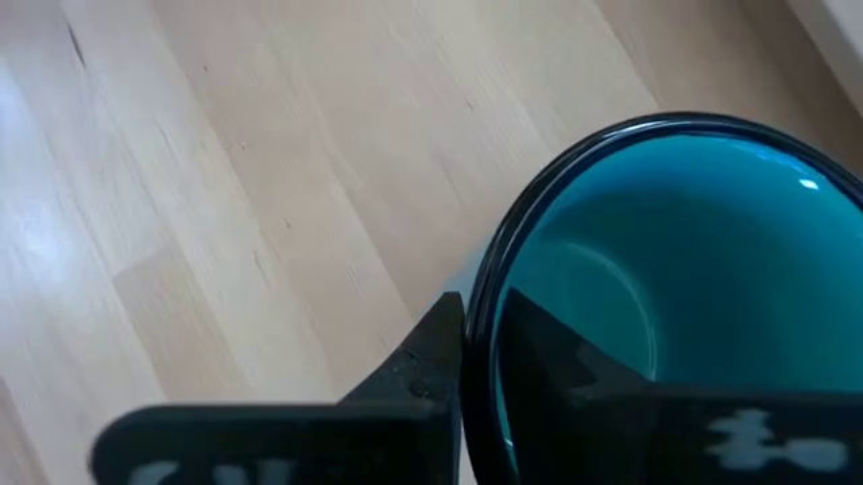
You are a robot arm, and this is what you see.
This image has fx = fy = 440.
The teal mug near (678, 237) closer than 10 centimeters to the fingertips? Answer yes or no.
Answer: Yes
